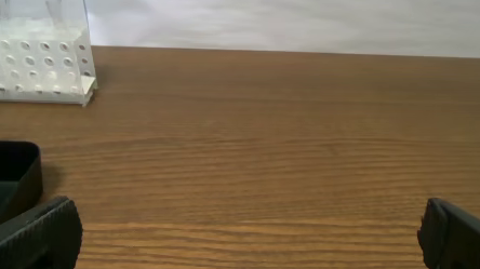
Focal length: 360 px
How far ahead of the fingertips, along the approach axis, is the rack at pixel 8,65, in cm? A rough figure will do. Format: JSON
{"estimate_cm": 32}
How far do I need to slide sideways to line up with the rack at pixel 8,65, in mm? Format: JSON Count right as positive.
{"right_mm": -298}
